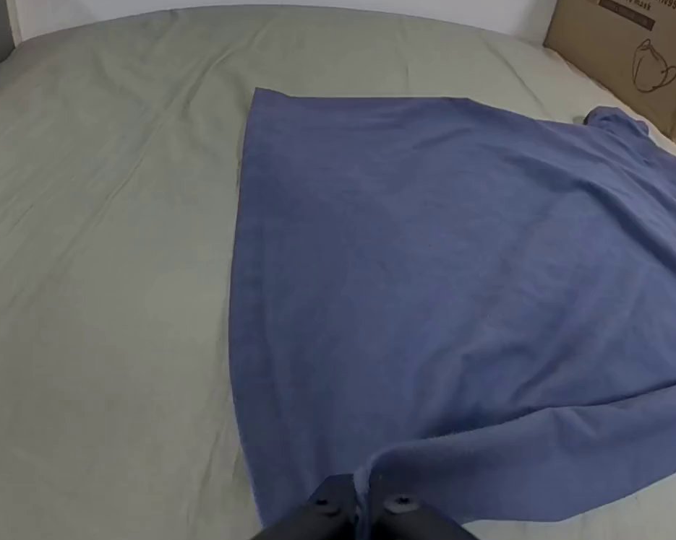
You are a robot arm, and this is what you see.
The distance from the camera to point (627, 152) is 47cm.
Between point (505, 150) and point (445, 348), the more distant from the lens is point (505, 150).
The distance from the camera to point (229, 119) is 41cm.
Between point (646, 354) and point (628, 462), the more distant from the lens is point (646, 354).
Point (204, 144) has a depth from the camera of 37cm.
